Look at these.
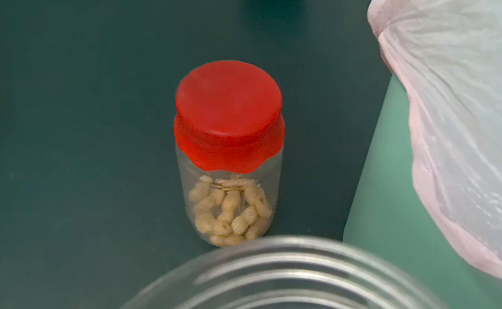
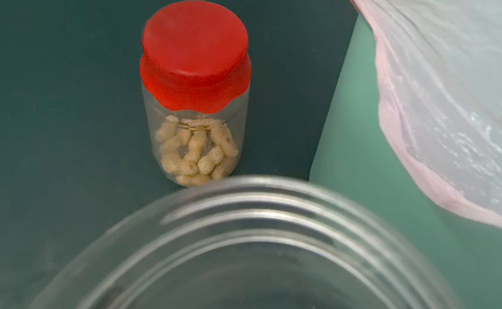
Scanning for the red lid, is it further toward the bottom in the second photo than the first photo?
no
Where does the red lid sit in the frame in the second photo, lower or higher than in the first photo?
higher
